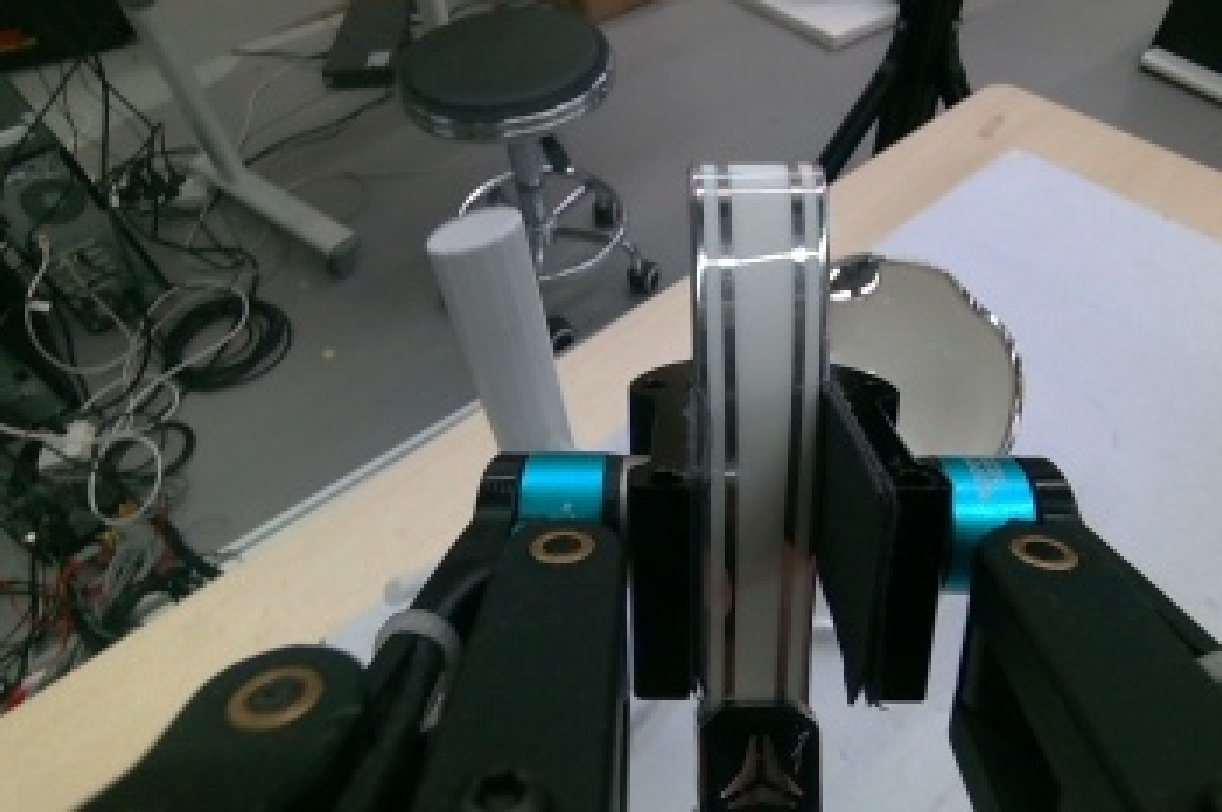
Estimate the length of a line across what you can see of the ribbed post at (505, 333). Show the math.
Physical size ≈ 1.7 cm
Edges: (461, 345), (543, 324)
Size in pixels = sqrt((543 - 461)^2 + (345 - 324)^2) = 85 px
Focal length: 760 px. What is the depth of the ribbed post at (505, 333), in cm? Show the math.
Distance = focal length * physical size / size in pixels = 760 * 1.7 / 85 = 15.2 cm
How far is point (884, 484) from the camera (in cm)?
7.4
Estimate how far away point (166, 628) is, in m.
0.390
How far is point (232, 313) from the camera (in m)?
1.414
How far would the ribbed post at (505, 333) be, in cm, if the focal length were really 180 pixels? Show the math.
Distance = focal length * physical size / size in pixels = 180 * 1.7 / 85 = 3.6 cm
